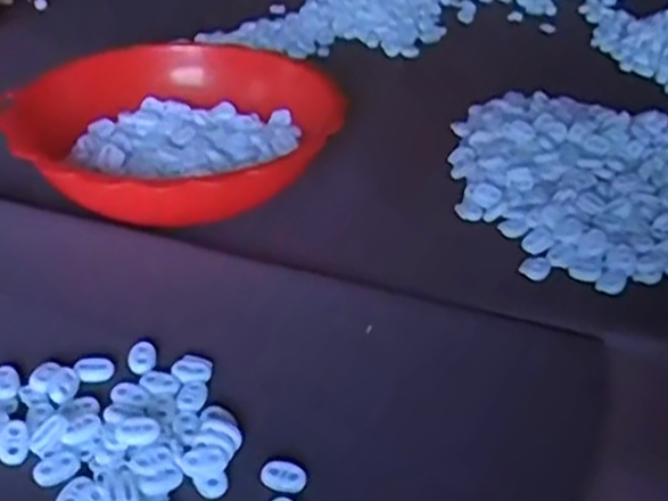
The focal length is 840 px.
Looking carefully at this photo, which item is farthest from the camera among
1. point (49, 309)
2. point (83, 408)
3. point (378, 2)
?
point (378, 2)

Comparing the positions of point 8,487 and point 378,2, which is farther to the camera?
point 378,2

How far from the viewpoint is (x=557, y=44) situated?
986 mm

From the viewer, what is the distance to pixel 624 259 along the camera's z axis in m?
0.583

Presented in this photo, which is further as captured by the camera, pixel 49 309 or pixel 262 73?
pixel 262 73

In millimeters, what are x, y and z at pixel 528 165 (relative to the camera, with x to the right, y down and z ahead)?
(158, -69, 687)

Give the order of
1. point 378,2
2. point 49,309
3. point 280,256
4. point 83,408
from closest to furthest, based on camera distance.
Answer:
point 83,408, point 49,309, point 280,256, point 378,2

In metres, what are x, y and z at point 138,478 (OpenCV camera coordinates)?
(-0.095, 0.110, 0.408)

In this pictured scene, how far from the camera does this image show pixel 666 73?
0.867 meters

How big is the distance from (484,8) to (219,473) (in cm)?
81.3

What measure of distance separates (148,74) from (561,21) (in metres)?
0.536

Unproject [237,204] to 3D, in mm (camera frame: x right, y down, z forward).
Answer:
(-64, -31, 562)

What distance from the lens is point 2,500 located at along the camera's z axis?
1.322 feet

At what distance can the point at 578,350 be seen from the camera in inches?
20.89

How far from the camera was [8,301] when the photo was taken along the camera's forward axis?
20.67 inches

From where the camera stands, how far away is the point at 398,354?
495 millimetres

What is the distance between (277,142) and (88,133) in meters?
0.157

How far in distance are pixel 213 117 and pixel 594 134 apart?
0.323 m

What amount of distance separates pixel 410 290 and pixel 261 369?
0.427 feet

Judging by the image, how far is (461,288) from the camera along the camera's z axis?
0.558 m

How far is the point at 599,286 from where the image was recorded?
57.8cm

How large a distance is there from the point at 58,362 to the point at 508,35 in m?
0.741

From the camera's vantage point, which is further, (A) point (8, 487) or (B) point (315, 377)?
(B) point (315, 377)
